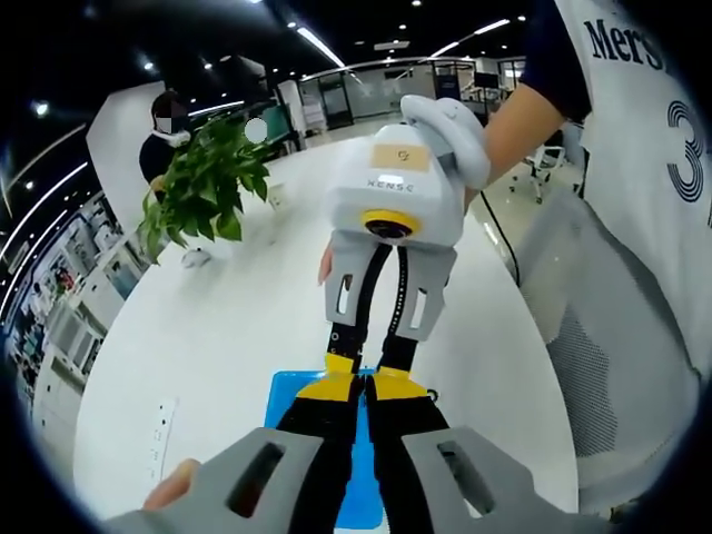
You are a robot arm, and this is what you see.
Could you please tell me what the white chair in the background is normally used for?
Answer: Sitting on
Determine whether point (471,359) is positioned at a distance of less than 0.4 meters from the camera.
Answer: yes
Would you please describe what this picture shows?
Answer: A wide-angle view of an office shows a white and grey handheld gripper with yellow and black fingertips over a white table, meeting another gripper's jaws above a flat blue object, with people and a green plant nearby.
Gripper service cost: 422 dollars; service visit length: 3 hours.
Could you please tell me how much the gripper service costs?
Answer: 422 dollars
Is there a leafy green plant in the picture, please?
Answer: Yes, there is a leafy green plant.
